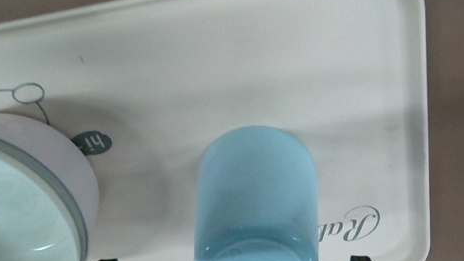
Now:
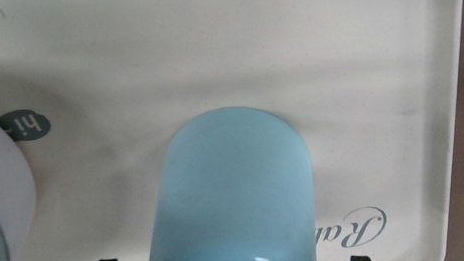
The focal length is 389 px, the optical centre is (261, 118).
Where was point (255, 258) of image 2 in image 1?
[272, 232]
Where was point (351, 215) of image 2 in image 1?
[350, 213]
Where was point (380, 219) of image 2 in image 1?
[375, 216]
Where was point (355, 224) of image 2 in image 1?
[354, 221]
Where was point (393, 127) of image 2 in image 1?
[380, 140]
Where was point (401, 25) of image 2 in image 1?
[381, 61]
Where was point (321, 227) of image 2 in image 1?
[326, 223]
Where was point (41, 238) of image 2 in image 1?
[100, 234]
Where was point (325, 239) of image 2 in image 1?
[329, 234]
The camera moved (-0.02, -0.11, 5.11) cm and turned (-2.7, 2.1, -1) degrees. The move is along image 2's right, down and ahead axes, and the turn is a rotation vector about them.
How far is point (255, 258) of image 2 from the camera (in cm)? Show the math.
In image 1: (272, 232)
Lens distortion: small
Without the rotation = (272, 232) rotated by (2.7, -2.1, 1) degrees = (256, 212)
Disparity in y = 212 − 258 = -46 px
Pixels from centre = 212 − 118 = 94 px
Depth = (focal length × move down − pixels from centre × move ahead) ÷ disparity = (389 × (-0.11) − 94 × 5.11) ÷ (-46) = (-42.79 − 480.34) ÷ (-46) = -523.13 ÷ (-46) = 11.4 cm
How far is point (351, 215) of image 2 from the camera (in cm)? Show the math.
In image 1: (350, 213)
Lens distortion: small
Without the rotation = (350, 213) rotated by (2.7, -2.1, 1) degrees = (333, 195)
Disparity in y = 195 − 215 = -20 px
Pixels from centre = 195 − 118 = 77 px
Depth = (focal length × move down − pixels from centre × move ahead) ÷ disparity = (389 × (-0.11) − 77 × 5.11) ÷ (-20) = (-42.79 − 393.47) ÷ (-20) = -436.26 ÷ (-20) = 21.8 cm
